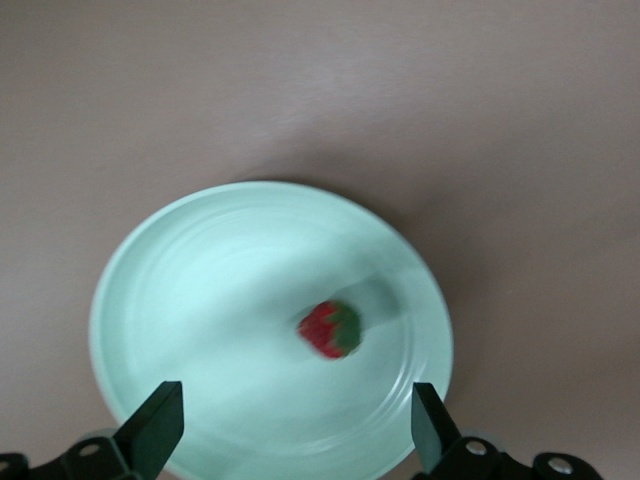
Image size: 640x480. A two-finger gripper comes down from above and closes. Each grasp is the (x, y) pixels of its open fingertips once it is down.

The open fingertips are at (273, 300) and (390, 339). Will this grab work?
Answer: Yes

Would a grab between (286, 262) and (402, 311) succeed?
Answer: No

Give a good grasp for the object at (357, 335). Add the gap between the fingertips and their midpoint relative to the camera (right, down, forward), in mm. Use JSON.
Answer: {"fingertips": [[279, 316], [381, 325]], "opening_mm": 58, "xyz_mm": [4, 43, 218]}

